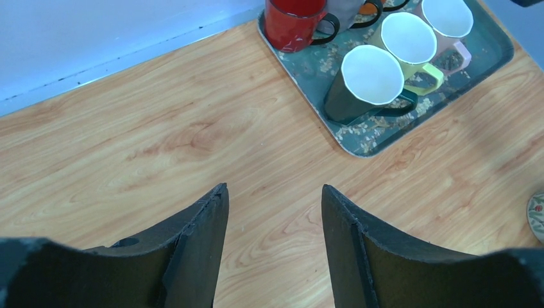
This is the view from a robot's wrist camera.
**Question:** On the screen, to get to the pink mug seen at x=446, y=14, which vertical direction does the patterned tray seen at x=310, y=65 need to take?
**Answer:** Up.

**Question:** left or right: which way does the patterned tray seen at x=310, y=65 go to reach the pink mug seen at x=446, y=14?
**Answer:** Right.

